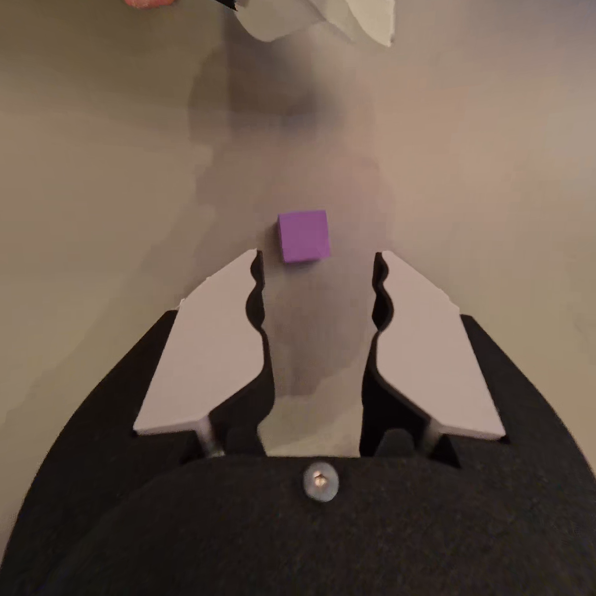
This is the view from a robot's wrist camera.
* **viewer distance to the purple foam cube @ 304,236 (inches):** 6
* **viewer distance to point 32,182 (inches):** 6
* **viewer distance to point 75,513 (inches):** 2
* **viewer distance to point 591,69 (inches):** 7
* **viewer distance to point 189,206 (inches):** 7
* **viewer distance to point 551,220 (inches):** 8
